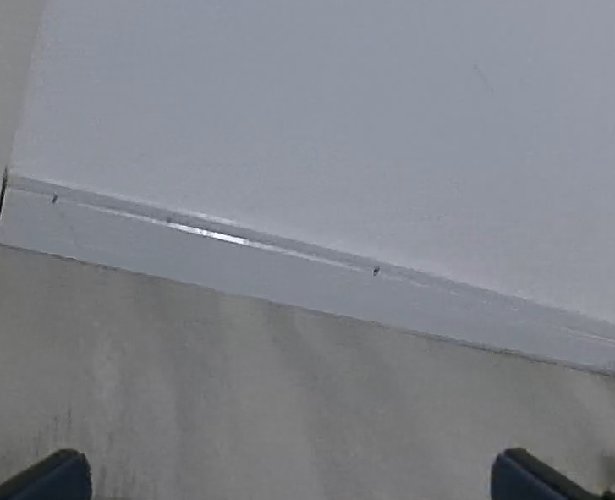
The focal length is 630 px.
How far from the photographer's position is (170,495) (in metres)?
0.309

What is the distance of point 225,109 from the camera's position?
48.8 centimetres

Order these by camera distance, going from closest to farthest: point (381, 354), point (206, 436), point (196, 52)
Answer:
point (206, 436) → point (196, 52) → point (381, 354)

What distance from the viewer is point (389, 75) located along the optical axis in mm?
501

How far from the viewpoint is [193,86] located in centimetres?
47.5

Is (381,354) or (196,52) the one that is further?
(381,354)

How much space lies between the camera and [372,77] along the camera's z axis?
0.500 m

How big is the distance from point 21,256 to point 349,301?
0.288 m

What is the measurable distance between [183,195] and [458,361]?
0.294 m

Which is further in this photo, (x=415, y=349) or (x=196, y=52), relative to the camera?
(x=415, y=349)

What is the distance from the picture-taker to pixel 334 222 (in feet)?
1.786

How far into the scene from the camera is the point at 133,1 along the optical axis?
0.439 meters

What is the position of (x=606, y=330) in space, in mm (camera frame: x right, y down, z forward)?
(337, 86, 653)

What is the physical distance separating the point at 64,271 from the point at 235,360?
0.529 feet

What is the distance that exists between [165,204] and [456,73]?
0.266 metres

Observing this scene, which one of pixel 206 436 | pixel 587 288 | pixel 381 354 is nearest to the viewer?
pixel 206 436

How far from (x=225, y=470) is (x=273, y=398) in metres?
0.090

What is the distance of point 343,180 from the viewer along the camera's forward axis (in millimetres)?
531

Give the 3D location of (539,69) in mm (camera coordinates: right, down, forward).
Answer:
(205, -162, 520)

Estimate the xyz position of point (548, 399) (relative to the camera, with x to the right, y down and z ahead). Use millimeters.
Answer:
(234, 142, 568)

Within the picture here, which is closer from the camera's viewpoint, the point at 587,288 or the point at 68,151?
the point at 68,151

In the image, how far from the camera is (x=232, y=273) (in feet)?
1.750

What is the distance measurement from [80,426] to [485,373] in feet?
1.274
